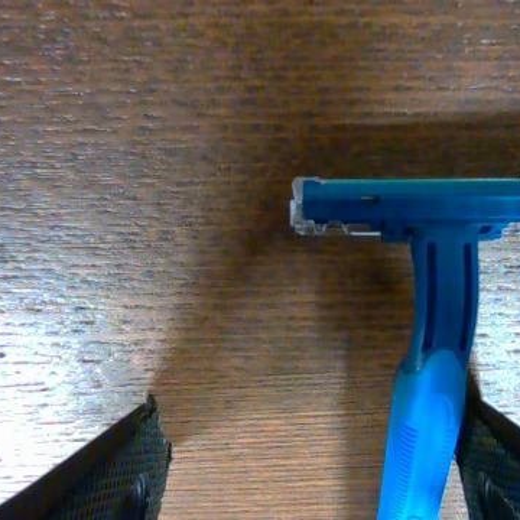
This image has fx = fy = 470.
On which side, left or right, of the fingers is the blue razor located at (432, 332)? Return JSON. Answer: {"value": "right"}
